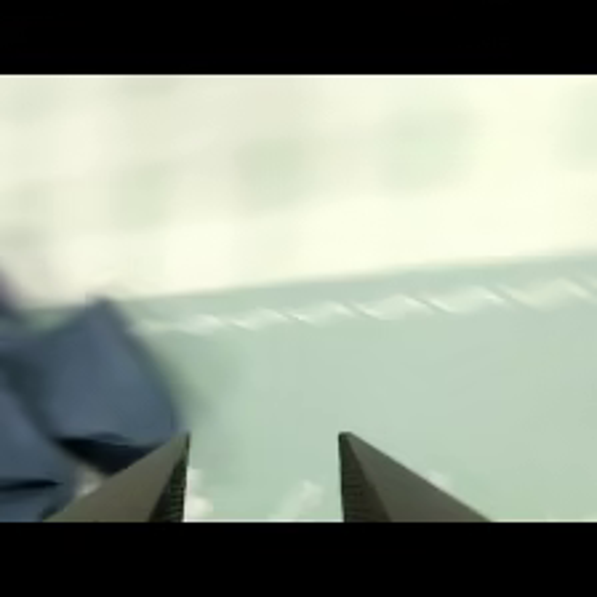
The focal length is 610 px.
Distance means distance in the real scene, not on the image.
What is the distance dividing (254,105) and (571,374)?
214 mm

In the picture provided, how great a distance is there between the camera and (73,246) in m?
0.389

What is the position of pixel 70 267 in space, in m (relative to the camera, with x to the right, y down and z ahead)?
(-0.121, -0.041, 0.391)

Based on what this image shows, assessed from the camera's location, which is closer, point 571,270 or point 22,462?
point 571,270

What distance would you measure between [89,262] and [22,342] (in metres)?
0.074

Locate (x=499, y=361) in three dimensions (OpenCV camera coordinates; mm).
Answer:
(117, 14, 298)

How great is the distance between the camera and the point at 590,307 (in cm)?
28.2

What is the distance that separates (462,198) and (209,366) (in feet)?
0.543

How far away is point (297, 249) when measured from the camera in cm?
33.4

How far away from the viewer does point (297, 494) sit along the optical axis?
34.0cm

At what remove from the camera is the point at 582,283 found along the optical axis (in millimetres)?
282

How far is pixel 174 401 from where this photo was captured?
0.368 metres

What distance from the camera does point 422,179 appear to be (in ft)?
1.002

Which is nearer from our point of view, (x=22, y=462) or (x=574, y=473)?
(x=574, y=473)

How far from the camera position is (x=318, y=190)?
12.87 inches

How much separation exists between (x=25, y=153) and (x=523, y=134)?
11.75 inches

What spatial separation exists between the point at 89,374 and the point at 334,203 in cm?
18.7

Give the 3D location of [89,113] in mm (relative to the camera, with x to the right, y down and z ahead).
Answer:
(-105, -135, 377)

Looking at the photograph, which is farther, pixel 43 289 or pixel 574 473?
pixel 43 289

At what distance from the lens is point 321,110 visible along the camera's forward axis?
12.77 inches

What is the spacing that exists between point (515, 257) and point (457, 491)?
0.120m
